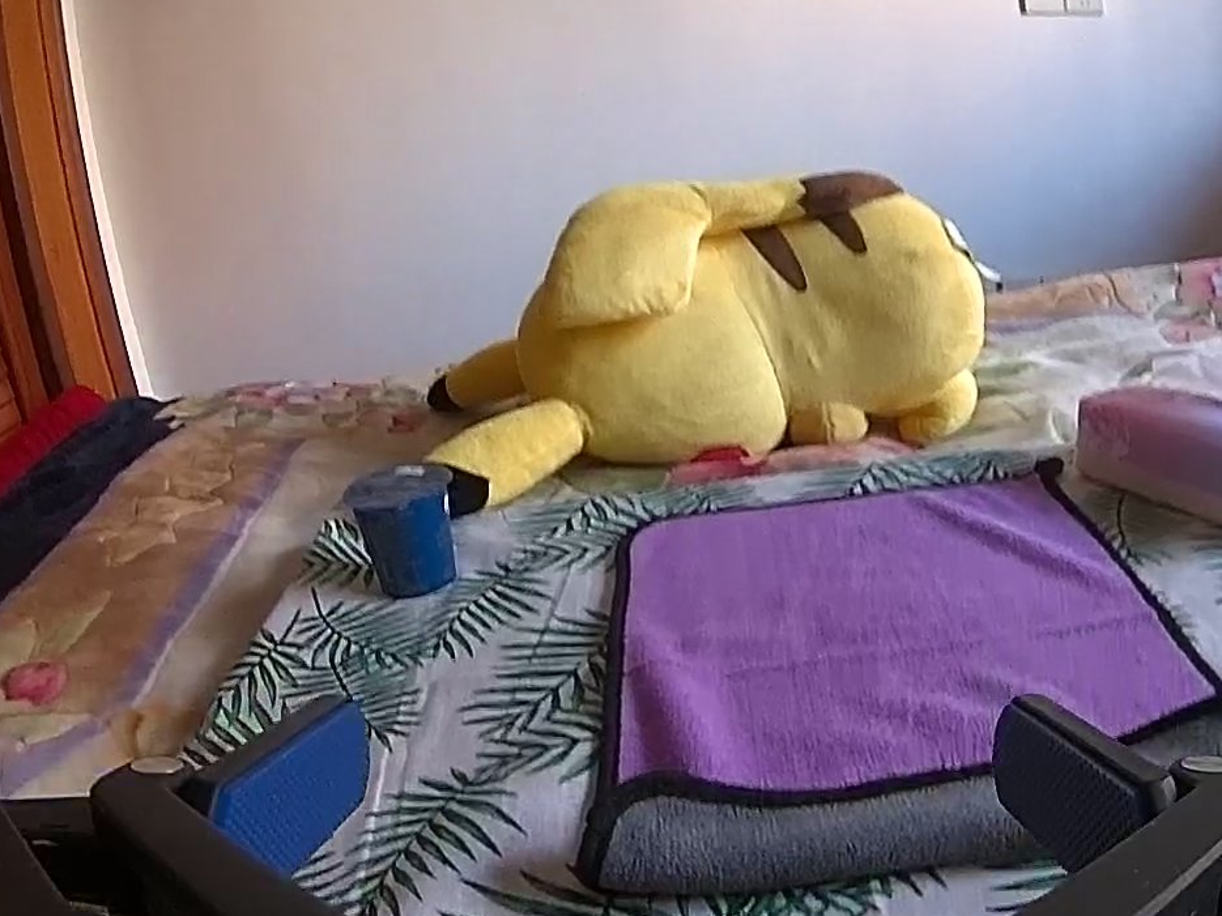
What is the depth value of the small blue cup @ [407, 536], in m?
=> about 0.557m
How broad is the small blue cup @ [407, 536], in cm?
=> about 5.7cm
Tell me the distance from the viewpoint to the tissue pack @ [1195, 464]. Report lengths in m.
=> about 0.539m
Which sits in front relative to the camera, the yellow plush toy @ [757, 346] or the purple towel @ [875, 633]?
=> the purple towel
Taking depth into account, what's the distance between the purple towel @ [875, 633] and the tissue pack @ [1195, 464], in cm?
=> about 24.1cm
